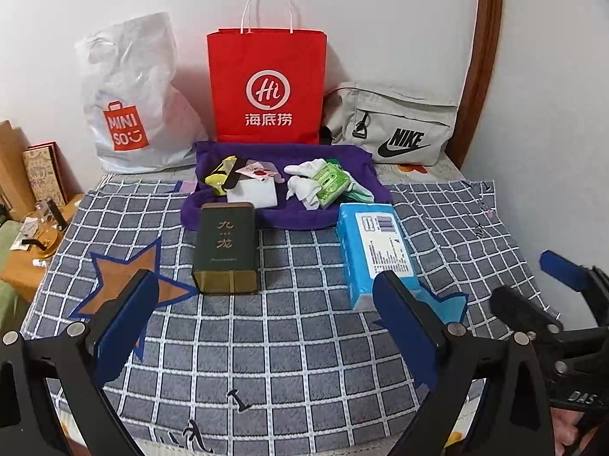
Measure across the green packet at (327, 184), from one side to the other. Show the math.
Real span ≈ 5.7 cm
Edge pixels: (317, 172), (338, 196)
Span in the image = √((338 - 317)² + (196 - 172)²) = 32 px
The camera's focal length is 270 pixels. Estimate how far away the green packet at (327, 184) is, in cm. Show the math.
Distance from the camera = focal length × real span / span in the image = 270 × 5.7 / 32 = 48.1 cm
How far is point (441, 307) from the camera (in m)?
0.31
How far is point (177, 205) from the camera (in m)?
0.47
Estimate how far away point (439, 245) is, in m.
0.38
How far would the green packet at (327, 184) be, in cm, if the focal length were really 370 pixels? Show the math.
Distance from the camera = focal length × real span / span in the image = 370 × 5.7 / 32 = 65.9 cm
